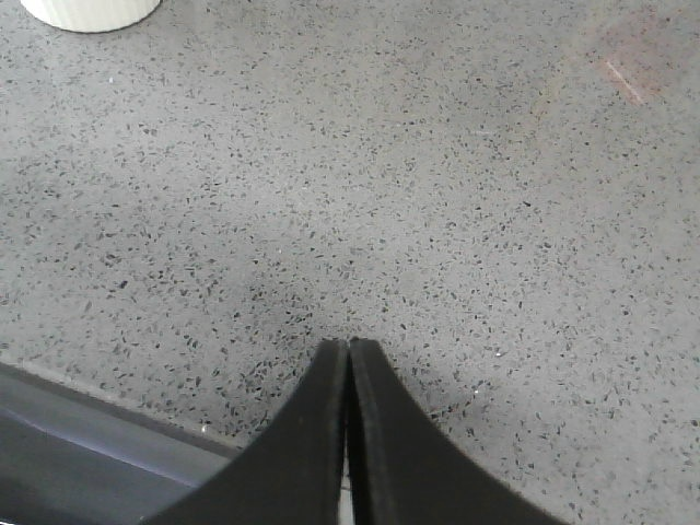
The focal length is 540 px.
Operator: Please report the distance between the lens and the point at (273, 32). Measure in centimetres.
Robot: about 30.4 cm
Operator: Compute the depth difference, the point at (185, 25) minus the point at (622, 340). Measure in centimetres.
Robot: about 5.7 cm
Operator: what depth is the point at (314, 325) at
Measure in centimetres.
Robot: about 22.4 cm
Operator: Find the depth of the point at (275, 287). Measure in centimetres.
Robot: about 23.0 cm
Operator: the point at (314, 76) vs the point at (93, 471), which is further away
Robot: the point at (314, 76)
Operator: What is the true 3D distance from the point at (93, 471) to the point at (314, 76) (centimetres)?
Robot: about 21.2 cm
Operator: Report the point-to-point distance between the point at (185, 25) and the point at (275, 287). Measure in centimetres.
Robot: about 16.3 cm
